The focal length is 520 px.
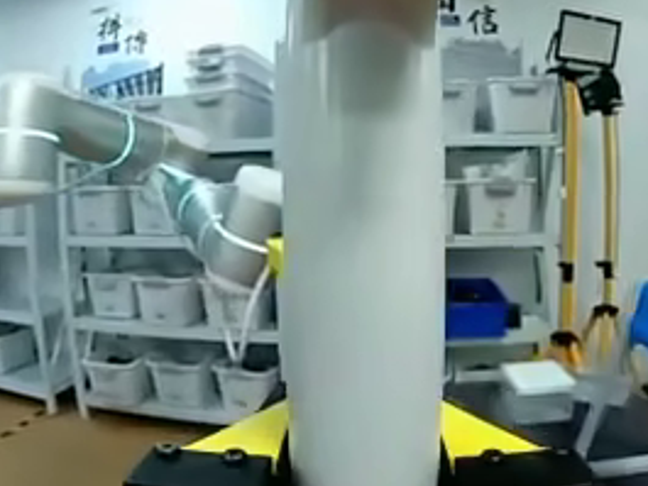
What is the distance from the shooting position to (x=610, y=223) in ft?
6.650

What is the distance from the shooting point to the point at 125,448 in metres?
2.154

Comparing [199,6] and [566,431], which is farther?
[199,6]

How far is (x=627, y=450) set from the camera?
609 mm

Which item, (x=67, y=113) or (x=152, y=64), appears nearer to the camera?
(x=67, y=113)

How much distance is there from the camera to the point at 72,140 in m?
0.711

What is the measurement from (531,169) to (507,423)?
1.906 meters

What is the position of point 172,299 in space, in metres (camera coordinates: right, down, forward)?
(-0.700, 0.261, 2.301)

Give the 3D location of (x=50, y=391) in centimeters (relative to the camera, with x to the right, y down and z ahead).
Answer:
(-151.9, 82.9, 247.8)

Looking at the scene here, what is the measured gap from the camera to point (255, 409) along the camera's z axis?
2.305 meters

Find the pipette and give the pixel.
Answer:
(365,357)

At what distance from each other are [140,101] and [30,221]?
2.789ft

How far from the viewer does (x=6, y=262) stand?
3.033 metres

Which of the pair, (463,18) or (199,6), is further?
(199,6)

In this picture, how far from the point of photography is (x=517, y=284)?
2.561 metres

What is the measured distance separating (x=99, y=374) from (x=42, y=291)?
88.5 cm

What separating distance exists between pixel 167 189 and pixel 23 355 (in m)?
2.599

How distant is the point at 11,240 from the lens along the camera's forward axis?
238.9cm
